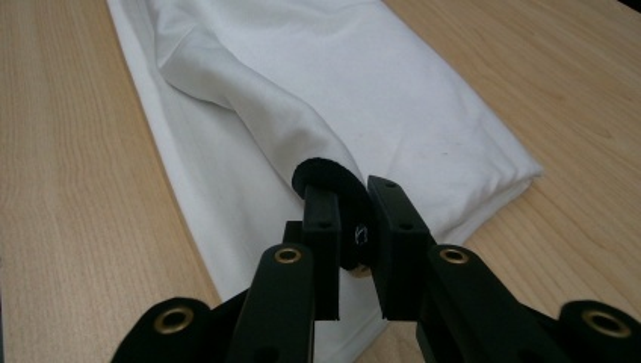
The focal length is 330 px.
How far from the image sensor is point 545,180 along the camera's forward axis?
0.199 metres

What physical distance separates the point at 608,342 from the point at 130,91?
222 millimetres

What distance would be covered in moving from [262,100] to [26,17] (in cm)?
19.3

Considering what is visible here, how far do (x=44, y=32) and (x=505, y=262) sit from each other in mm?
303

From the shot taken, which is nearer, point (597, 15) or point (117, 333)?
point (117, 333)

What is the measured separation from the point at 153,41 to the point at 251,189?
138 millimetres

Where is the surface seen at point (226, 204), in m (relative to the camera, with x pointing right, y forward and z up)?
(-0.042, 0.148, -0.011)

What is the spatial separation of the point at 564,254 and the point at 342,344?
0.441ft

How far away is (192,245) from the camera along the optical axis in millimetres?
144

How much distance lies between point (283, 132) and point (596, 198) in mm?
194

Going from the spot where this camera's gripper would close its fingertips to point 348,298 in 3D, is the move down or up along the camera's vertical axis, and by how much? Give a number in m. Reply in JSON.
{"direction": "down", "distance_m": 0.034}

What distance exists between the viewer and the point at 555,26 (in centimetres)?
32.6

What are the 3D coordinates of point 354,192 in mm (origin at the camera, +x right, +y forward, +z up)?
(10, 92, -3)

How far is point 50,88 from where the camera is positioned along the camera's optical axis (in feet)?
0.600

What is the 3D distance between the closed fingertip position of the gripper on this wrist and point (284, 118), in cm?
4.7

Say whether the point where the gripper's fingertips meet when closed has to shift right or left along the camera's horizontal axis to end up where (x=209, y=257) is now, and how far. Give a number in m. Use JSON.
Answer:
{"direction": "left", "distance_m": 0.056}

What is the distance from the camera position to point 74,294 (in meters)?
0.125

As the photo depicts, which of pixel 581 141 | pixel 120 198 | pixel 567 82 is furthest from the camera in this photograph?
pixel 567 82

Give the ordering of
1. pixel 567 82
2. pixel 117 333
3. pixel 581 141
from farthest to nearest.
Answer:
pixel 567 82 → pixel 581 141 → pixel 117 333

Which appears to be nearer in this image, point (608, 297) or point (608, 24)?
point (608, 297)

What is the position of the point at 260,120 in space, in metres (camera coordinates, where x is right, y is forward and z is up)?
(-0.026, 0.146, 0.027)

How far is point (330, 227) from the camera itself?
0.243ft

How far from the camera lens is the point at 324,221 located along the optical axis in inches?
3.02

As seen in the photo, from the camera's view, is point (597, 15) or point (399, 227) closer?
point (399, 227)

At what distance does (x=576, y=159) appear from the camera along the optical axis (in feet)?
0.703

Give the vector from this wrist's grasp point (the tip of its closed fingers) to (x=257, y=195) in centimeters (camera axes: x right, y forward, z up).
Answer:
(-3.7, 3.6, 0.0)

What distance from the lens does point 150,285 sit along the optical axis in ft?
0.430
